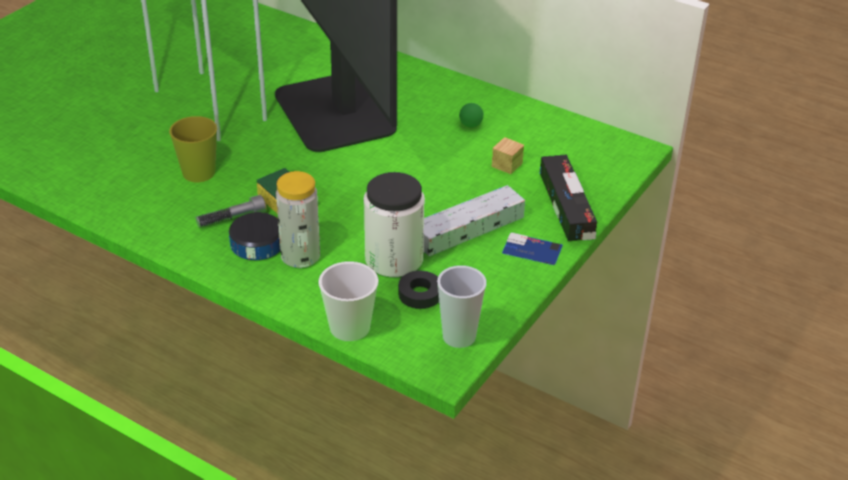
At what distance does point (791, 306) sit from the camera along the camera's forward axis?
2.898 meters

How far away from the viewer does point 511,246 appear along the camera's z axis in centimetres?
190.4

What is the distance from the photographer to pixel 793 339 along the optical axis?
2810 mm

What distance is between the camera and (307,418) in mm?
2596

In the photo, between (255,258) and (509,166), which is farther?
(509,166)

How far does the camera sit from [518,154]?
80.64 inches

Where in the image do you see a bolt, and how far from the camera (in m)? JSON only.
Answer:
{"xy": [233, 211], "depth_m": 1.927}

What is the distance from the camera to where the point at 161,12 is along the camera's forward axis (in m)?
2.465

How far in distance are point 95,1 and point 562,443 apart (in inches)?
52.75

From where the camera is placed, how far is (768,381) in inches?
106.45

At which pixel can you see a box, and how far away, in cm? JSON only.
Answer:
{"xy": [568, 198], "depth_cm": 194.4}

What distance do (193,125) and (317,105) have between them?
261 mm

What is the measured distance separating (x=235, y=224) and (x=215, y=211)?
62 millimetres

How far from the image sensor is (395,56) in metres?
1.814

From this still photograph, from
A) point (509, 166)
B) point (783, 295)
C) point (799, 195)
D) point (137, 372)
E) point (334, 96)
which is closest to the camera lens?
point (509, 166)

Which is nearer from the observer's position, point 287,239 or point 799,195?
point 287,239

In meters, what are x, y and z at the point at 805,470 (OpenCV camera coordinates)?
(0.791, 0.478, 2.508)

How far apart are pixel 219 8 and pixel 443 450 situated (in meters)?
1.027

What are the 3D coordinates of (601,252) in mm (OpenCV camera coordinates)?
(345, 24, 2352)
